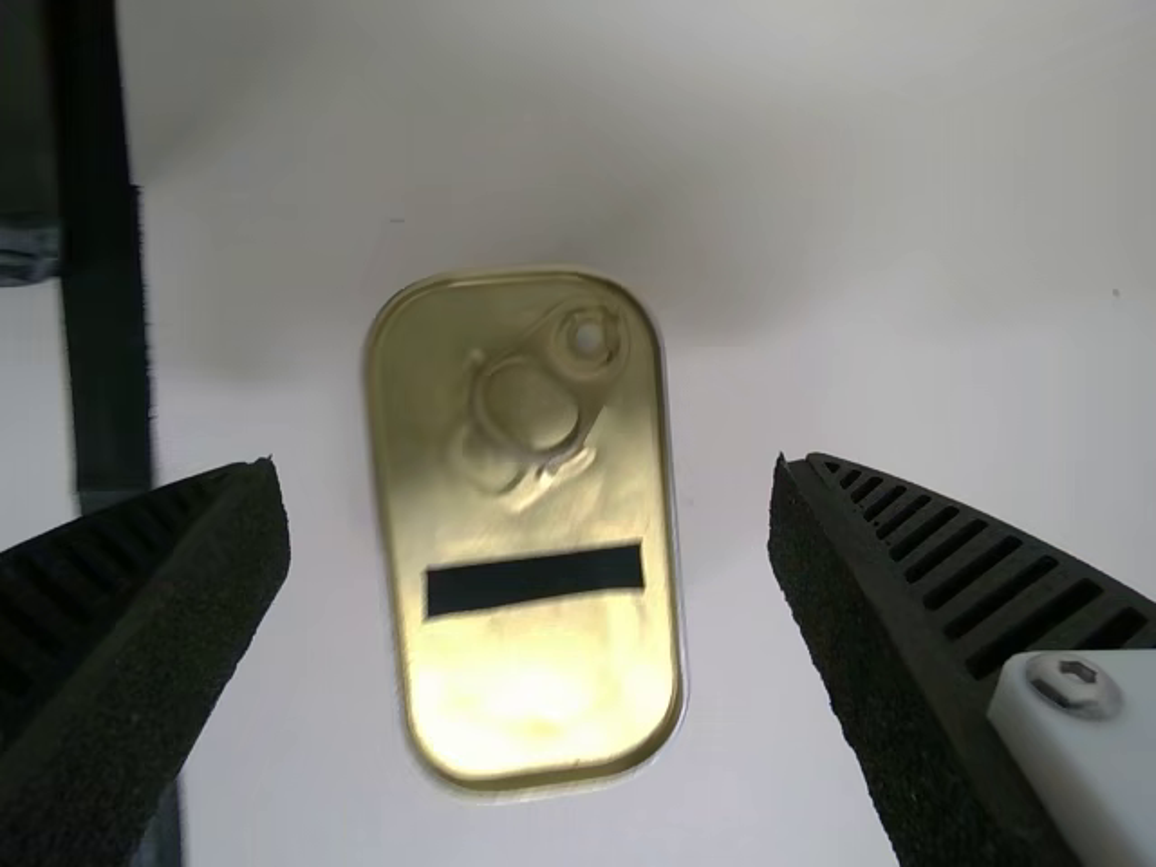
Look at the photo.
> Would the gold tin at (515, 380) be narrow enough to fit between fingers spread 10 cm apart? Return JSON.
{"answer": true}
> Camera directions only: what left/right, up/down and forward/back move takes the dark strip at (503, 582) to the gold tin at (515, 380)? (in centimeters) Positive means left and down and forward. Return JSON.
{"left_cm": -0.3, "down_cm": -5.0, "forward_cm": -0.3}
